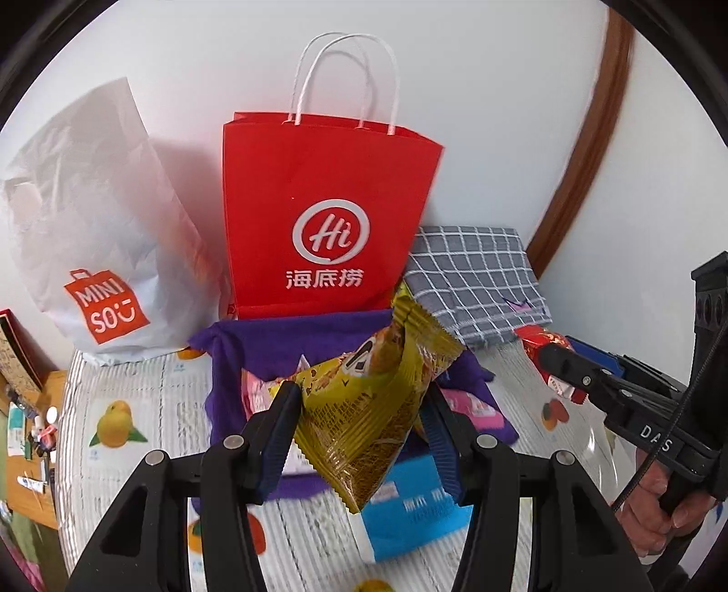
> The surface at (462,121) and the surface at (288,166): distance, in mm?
Roughly 312 mm.
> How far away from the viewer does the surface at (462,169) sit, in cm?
Roughly 41.7 cm.
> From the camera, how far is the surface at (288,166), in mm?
Roughly 223 mm.
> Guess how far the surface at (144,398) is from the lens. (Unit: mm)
Roughly 257 mm.
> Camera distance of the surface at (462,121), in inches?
Roughly 13.5 in.
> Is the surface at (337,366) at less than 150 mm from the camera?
Yes.
